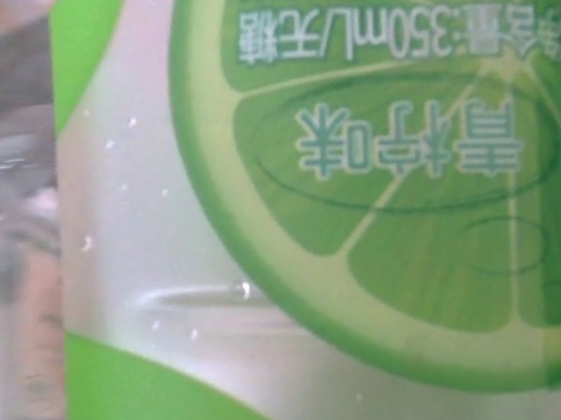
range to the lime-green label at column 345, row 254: 4.5 cm
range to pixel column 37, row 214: 33.7 cm
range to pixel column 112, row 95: 5.1 cm
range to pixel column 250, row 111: 4.7 cm
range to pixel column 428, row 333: 4.3 cm
